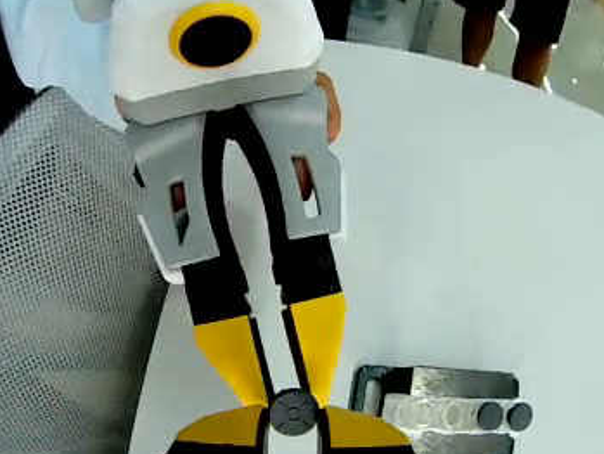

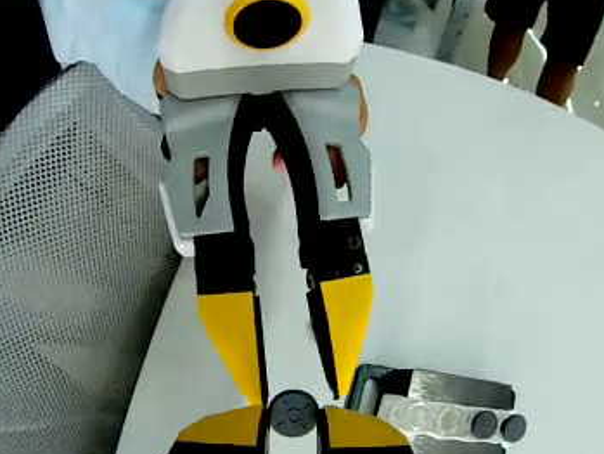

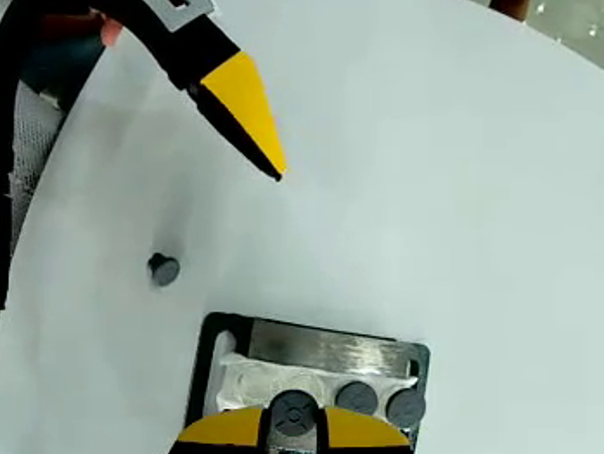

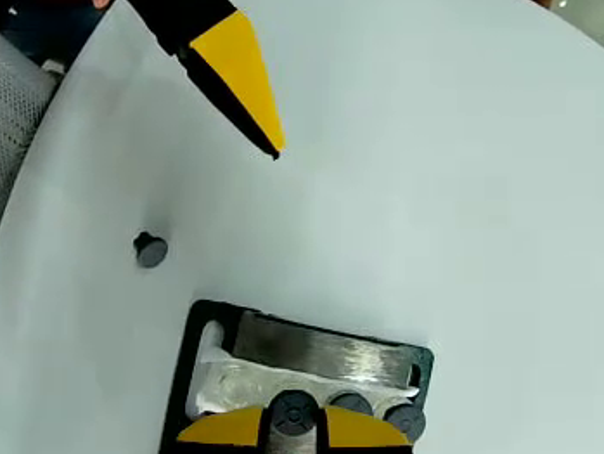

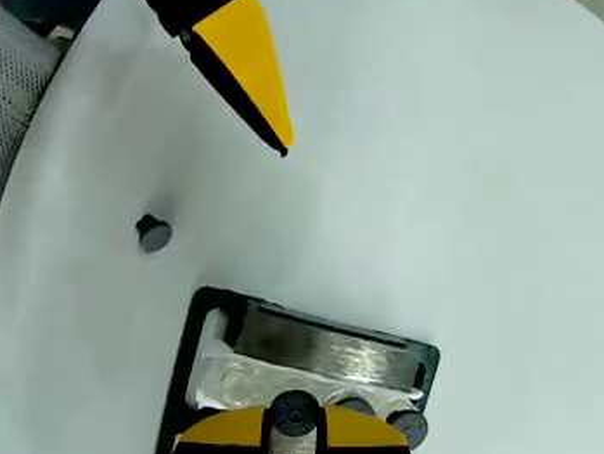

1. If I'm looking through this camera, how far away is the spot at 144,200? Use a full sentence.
The spot at 144,200 has a depth from the camera of 0.193 m.
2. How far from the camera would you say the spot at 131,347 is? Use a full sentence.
The estimated depth of the spot at 131,347 from the camera is 0.179 m.
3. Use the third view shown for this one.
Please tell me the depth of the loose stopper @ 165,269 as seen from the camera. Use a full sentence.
The z-distance from the camera to the loose stopper @ 165,269 is 0.203 m.
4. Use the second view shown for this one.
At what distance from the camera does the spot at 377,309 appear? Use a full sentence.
The camera sees the spot at 377,309 at a depth of 0.275 m.
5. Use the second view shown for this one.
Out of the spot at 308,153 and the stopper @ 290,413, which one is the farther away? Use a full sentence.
Ranking the spot at 308,153 and the stopper @ 290,413 by depth, the farther comes out as the spot at 308,153.
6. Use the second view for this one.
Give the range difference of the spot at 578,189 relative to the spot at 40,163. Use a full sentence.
Behind the spot at 40,163, at a greater camera distance, sits the spot at 578,189, by 0.138 m.
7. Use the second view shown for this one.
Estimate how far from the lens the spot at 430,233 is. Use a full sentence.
From the look of it, the spot at 430,233 is 0.308 m from the camera.
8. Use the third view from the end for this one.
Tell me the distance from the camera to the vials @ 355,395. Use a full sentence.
In camera coordinates, the vials @ 355,395 have a depth of 0.145 m.
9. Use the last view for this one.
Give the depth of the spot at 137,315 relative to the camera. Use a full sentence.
Relative to the camera, the spot at 137,315 sits at a depth of 0.182 m.
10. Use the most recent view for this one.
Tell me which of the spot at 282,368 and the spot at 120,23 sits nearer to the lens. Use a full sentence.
Measured from the camera, the closer of the spot at 282,368 and the spot at 120,23 is the spot at 282,368.
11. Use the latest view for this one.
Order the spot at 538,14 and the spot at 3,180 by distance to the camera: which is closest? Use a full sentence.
Of the spot at 538,14 and the spot at 3,180, nearest the camera position is the spot at 3,180.
